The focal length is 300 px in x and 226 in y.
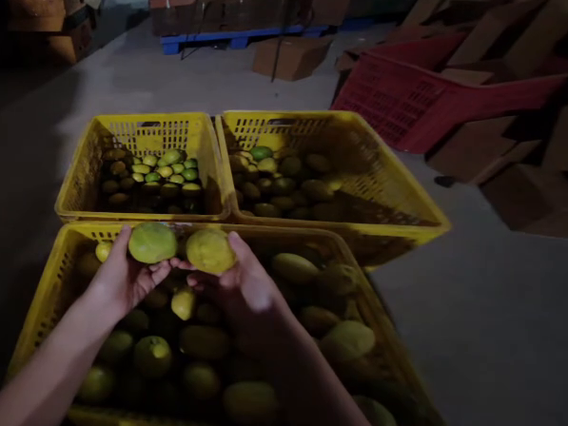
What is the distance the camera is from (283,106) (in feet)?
4.795

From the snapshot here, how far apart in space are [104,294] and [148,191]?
2.078 ft

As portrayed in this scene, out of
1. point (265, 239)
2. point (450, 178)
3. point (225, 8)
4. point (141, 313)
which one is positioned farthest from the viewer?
point (225, 8)

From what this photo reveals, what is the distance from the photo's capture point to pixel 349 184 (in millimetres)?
997

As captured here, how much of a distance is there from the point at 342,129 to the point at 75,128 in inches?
37.38

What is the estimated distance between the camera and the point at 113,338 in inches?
18.48

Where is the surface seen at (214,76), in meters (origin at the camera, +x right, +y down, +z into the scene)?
(-0.296, -0.950, 1.557)

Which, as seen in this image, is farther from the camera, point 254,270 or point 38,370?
point 254,270

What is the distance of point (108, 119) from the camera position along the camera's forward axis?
0.744 metres

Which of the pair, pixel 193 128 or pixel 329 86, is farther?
pixel 329 86

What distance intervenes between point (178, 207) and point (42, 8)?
1647mm

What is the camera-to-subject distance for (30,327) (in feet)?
1.176

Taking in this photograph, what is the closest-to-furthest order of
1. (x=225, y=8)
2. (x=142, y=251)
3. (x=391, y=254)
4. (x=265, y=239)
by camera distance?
(x=142, y=251) < (x=265, y=239) < (x=391, y=254) < (x=225, y=8)

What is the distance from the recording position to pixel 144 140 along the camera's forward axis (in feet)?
2.880

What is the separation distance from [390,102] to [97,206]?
1.115m

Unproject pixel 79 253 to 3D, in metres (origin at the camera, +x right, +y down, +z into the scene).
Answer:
(-0.374, 0.125, 0.531)

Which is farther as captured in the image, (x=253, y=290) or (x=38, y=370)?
(x=253, y=290)

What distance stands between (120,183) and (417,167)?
992mm

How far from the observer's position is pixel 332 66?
1.829m

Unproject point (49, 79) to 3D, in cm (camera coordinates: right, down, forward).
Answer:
(-119.6, -100.6, 126.4)

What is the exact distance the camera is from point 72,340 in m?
0.251

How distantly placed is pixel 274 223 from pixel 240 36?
1.791 m

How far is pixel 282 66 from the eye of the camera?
1.626m
